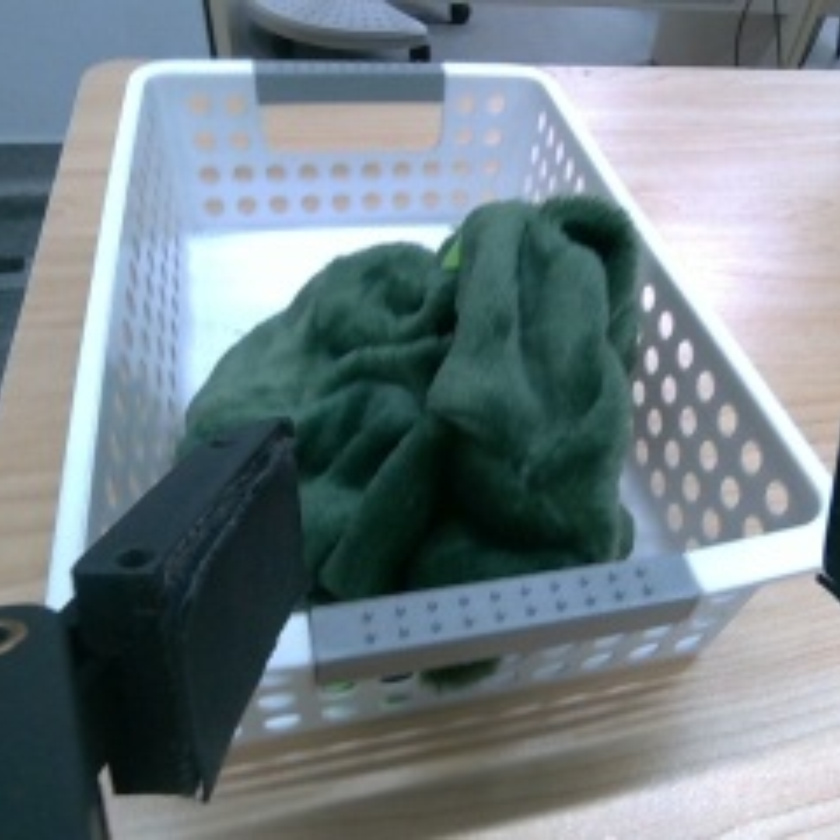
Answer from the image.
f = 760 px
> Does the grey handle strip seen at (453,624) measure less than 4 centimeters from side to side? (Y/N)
Y
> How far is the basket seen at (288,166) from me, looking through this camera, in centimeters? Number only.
34
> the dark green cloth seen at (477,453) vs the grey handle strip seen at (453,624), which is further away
dark green cloth
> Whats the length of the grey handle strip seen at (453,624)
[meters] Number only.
0.08
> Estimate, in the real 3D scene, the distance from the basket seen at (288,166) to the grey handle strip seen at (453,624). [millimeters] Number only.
254
